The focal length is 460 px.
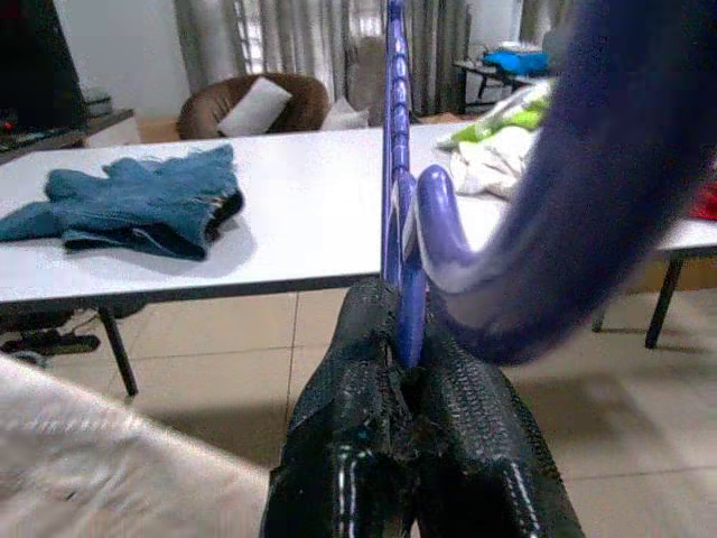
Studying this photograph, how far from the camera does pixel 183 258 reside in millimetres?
490

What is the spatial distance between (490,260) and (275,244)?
45.5 cm

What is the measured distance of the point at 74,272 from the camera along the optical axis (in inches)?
18.54

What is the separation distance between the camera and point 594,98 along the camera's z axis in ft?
0.209

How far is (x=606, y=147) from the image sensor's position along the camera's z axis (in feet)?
0.212

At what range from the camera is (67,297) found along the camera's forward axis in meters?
0.432

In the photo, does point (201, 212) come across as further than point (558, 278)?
Yes

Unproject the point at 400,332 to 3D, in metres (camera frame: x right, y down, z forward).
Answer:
(0.007, 0.011, 0.075)

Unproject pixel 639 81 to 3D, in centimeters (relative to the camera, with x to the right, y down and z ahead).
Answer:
(3.7, -2.4, 5.9)

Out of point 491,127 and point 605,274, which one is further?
point 491,127

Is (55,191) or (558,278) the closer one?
(558,278)

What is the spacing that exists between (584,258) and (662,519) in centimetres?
114.3

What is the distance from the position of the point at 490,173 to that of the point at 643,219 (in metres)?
0.586

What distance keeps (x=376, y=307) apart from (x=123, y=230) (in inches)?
20.64

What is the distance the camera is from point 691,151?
0.062 m

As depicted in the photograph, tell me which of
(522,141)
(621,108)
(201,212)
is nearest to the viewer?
(621,108)

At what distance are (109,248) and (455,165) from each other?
1.654 ft

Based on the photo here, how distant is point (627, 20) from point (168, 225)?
0.495m

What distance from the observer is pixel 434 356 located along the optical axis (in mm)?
72

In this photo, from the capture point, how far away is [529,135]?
661 millimetres

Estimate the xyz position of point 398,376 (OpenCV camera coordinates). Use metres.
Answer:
(0.006, 0.017, 0.069)

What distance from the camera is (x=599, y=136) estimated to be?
0.065 metres

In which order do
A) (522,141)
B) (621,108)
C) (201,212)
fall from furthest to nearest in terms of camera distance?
1. (522,141)
2. (201,212)
3. (621,108)
